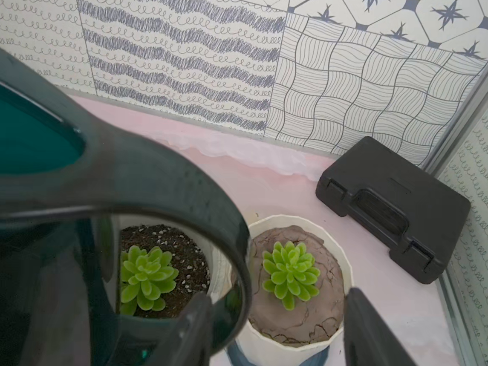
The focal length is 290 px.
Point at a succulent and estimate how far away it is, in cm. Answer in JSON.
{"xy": [288, 265], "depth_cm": 30.4}
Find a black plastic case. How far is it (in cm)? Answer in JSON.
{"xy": [373, 186], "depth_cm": 52.1}
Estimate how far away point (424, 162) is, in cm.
67.4
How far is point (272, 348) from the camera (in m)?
0.256
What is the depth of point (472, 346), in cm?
44.6
